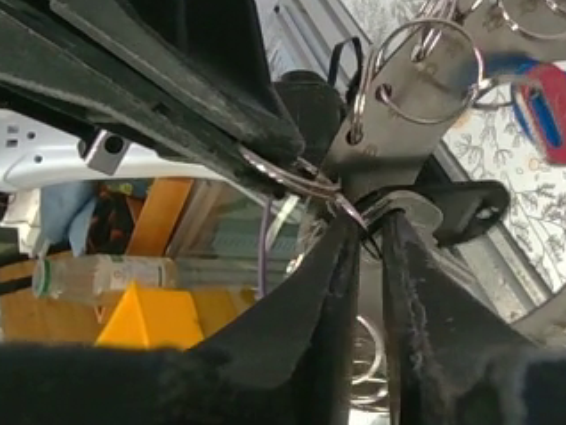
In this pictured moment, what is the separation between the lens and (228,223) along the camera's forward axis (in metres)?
0.978

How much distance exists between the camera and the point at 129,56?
6.03 inches

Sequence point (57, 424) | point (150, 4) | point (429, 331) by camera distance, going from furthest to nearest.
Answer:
point (150, 4) > point (429, 331) > point (57, 424)

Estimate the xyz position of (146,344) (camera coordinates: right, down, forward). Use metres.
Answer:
(-0.151, 0.147, 0.837)

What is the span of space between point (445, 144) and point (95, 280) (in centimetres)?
53.2

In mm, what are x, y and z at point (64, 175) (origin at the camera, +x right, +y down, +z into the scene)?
(-154, -28, 522)

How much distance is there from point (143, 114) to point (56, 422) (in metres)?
0.126

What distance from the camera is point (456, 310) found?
90 mm

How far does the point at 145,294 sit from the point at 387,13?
1.480ft

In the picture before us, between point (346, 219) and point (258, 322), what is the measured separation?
0.052 meters

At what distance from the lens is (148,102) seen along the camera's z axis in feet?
0.506

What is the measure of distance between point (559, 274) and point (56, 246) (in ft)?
3.267

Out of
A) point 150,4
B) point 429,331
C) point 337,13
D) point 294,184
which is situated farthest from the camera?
point 337,13

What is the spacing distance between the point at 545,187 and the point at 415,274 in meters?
0.400

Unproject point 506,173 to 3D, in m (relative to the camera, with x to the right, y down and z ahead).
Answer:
(0.165, -0.028, 0.500)

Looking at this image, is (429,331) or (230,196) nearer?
(429,331)

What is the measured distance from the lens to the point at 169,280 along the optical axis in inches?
37.10

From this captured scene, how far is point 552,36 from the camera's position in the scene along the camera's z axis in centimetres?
15.4

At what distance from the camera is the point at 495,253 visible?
0.504m

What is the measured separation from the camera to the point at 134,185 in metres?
0.992

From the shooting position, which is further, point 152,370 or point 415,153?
point 415,153

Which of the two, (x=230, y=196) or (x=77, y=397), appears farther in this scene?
(x=230, y=196)

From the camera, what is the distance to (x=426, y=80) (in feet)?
0.493
